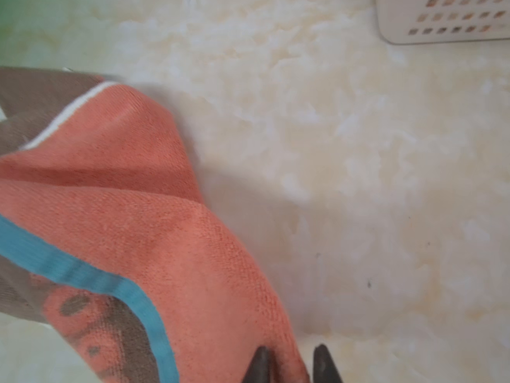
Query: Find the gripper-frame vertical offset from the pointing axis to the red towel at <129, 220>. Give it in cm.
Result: up by 2.3 cm
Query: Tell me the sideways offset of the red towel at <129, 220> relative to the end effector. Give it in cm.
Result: left by 8.2 cm
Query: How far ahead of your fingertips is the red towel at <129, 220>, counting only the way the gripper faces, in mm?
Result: 58 mm
